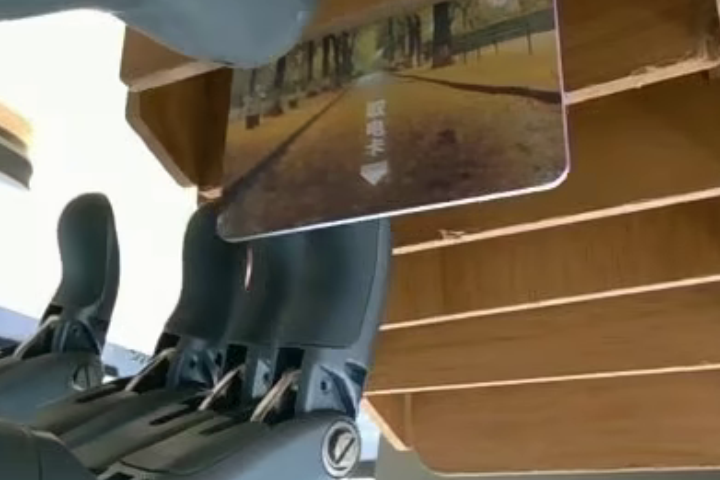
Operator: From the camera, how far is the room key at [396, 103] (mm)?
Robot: 126 mm
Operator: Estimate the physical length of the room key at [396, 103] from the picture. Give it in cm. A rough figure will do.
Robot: 6 cm
